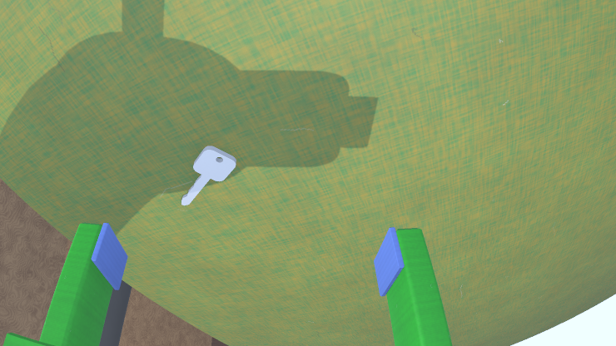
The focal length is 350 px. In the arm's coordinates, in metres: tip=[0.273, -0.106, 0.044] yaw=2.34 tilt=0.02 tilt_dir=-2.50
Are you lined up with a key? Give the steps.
Key: at (210, 170)
Going straight down, the gripper lands at: (254, 123)
Error right in the picture ≈ -0.026 m
Error up in the picture ≈ -0.029 m
Picture right, in the arm's axes = (cos(yaw), sin(yaw)) = (cos(2.34), sin(2.34)) = (-0.696, 0.718)
Picture up, in the arm's axes = (-sin(yaw), cos(yaw)) = (-0.718, -0.696)
Move = error right × picture right + error up × picture up = -0.026 × (-0.696, 0.718) + (-0.029) × (-0.718, -0.696) = (0.039, 0.002) m
Goal = tip + move = (0.273, -0.106) + (0.039, 0.002) = (0.312, -0.104) m
Length of the move = √(0.039² + 0.002²) = 0.039 m
Lined up (within 0.02 m)? 0.039 ≥ 0.02, so no
